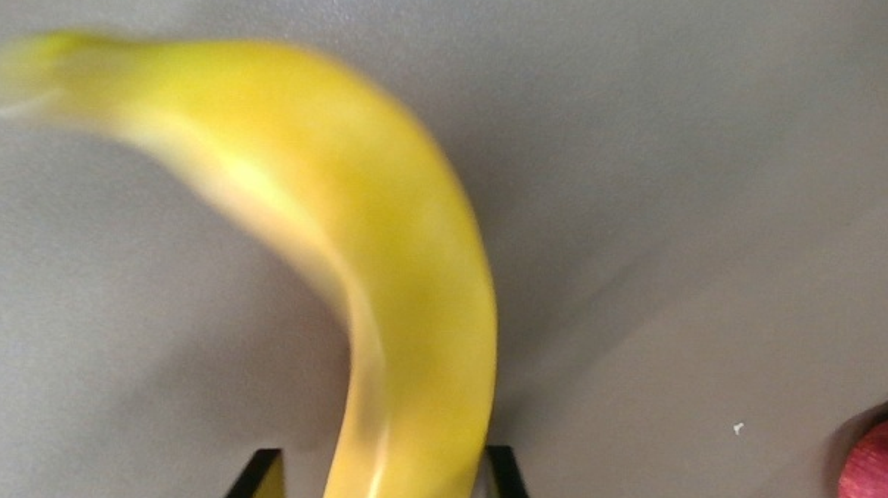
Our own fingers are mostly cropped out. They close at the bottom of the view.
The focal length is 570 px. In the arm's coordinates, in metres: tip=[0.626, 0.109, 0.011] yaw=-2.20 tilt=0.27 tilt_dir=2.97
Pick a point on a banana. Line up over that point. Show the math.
Banana: at (390, 341)
Going straight down, the gripper lands at: (386, 475)
Offset right in the picture ~ 0.002 m
Offset up in the picture ~ 0.056 m
Picture right, in the arm's axes = (cos(yaw), sin(yaw)) = (cos(-2.20), sin(-2.20)) = (-0.589, -0.808)
Picture up, in the arm's axes = (-sin(yaw), cos(yaw)) = (0.808, -0.589)
Move = offset right * picture right + offset up * picture up = 0.002 * (-0.589, -0.808) + 0.056 * (0.808, -0.589) = (0.044, -0.035) m
Goal = tip + move = (0.626, 0.109) + (0.044, -0.035) = (0.670, 0.074) m
Length of the move = sqrt(0.044**2 + (-0.035)**2) = 0.056 m
Lined up before the move (within 0.02 m)? 0.056 >= 0.02, so no
